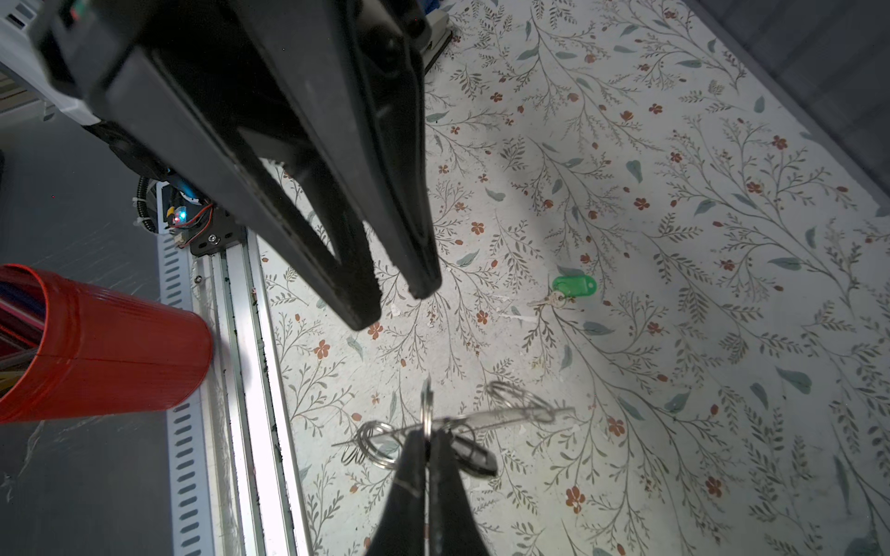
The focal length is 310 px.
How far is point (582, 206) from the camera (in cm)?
38.6
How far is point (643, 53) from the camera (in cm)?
45.4
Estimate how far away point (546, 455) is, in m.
0.306
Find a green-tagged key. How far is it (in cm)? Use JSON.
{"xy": [576, 286], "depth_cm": 35.4}
